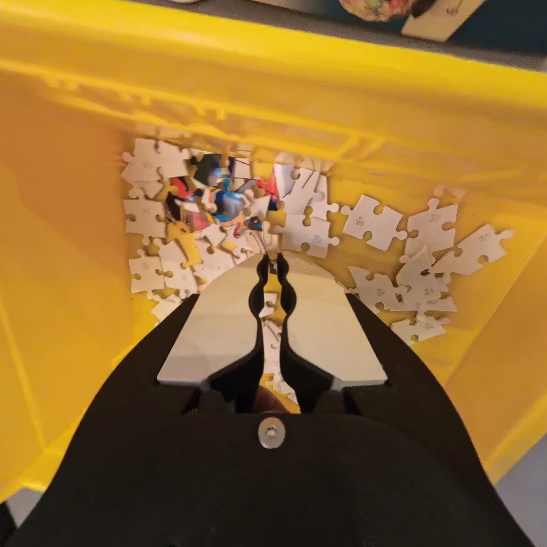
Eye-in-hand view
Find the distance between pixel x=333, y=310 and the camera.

About 0.086 m from the camera.

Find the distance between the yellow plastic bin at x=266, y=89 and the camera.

About 0.052 m from the camera.

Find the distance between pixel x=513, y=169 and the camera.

About 0.067 m from the camera.

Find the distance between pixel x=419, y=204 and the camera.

About 0.136 m from the camera.

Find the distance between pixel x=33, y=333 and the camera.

About 0.122 m from the camera.

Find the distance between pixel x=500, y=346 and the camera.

About 0.147 m from the camera.

